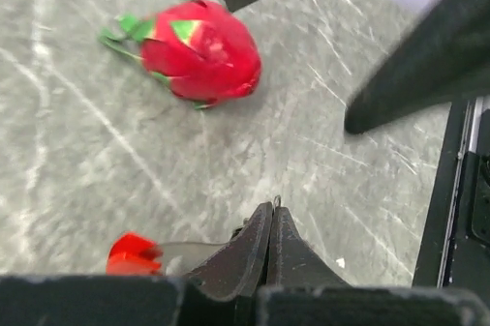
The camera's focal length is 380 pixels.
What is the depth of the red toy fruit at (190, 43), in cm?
33.2
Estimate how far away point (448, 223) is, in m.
0.412
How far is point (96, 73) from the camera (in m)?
0.381
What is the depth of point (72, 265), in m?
0.293
